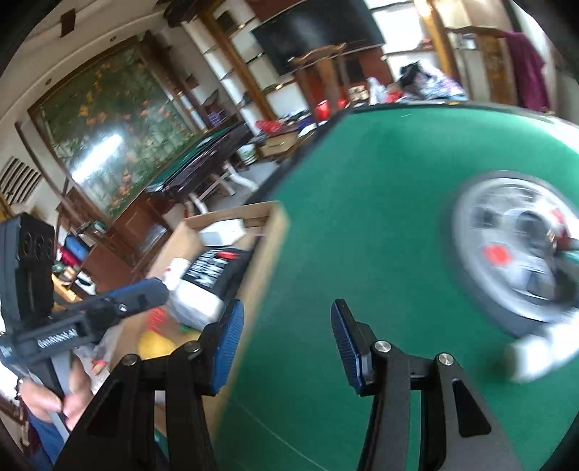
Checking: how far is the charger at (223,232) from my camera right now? Roughly 301 mm.
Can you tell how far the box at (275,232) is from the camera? It's 279 mm away.
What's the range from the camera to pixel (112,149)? About 1969 mm.
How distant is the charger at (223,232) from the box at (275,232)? 77 mm or so.
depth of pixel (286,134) Maybe 2239 mm.
